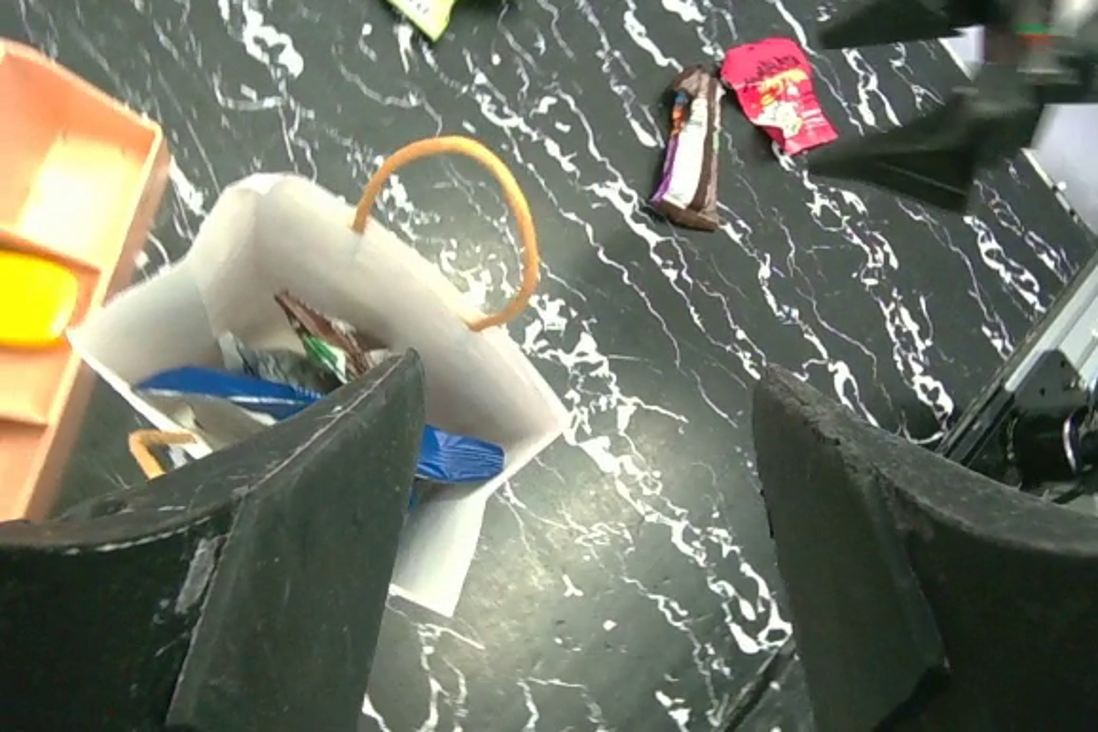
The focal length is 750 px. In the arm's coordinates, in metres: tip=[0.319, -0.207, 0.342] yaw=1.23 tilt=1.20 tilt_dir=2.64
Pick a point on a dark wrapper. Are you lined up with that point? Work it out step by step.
Dark wrapper: at (319, 334)
Spot straight below the gripper: (442, 436)
Offset right in the picture ≈ -0.046 m
Offset up in the picture ≈ 0.042 m
Picture right, in the arm's axes = (cos(yaw), sin(yaw)) = (cos(1.23), sin(1.23)) = (0.334, 0.942)
Picture up, in the arm's axes = (-sin(yaw), cos(yaw)) = (-0.942, 0.334)
Move = offset right × picture right + offset up × picture up = -0.046 × (0.334, 0.942) + 0.042 × (-0.942, 0.334) = (-0.055, -0.029) m
Target = tip + move = (0.319, -0.207) + (-0.055, -0.029) = (0.264, -0.236) m
Distance to move = √((-0.055)² + (-0.029)²) = 0.062 m
Lined up (within 0.02 m)? 0.062 ≥ 0.02, so no
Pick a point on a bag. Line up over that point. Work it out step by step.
Bag: at (380, 287)
Spot straight below the gripper: (442, 436)
Offset right in the picture ≈ -0.025 m
Offset up in the picture ≈ 0.060 m
Picture right, in the arm's axes = (cos(yaw), sin(yaw)) = (cos(1.23), sin(1.23)) = (0.334, 0.942)
Picture up, in the arm's axes = (-sin(yaw), cos(yaw)) = (-0.942, 0.334)
Move = offset right × picture right + offset up × picture up = -0.025 × (0.334, 0.942) + 0.060 × (-0.942, 0.334) = (-0.065, -0.004) m
Target = tip + move = (0.319, -0.207) + (-0.065, -0.004) = (0.254, -0.211) m
Distance to move = √((-0.065)² + (-0.004)²) = 0.065 m
Lined up before moving (within 0.02 m)? 0.065 ≥ 0.02, so no
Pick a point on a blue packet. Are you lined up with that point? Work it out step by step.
Blue packet: at (285, 391)
Spot straight below the gripper: (442, 436)
Offset right in the picture ≈ -0.057 m
Offset up in the picture ≈ 0.016 m
Picture right, in the arm's axes = (cos(yaw), sin(yaw)) = (cos(1.23), sin(1.23)) = (0.334, 0.942)
Picture up, in the arm's axes = (-sin(yaw), cos(yaw)) = (-0.942, 0.334)
Move = offset right × picture right + offset up × picture up = -0.057 × (0.334, 0.942) + 0.016 × (-0.942, 0.334) = (-0.034, -0.048) m
Target = tip + move = (0.319, -0.207) + (-0.034, -0.048) = (0.285, -0.255) m
Distance to move = √((-0.034)² + (-0.048)²) = 0.059 m
Lined up (within 0.02 m)? 0.059 ≥ 0.02, so no
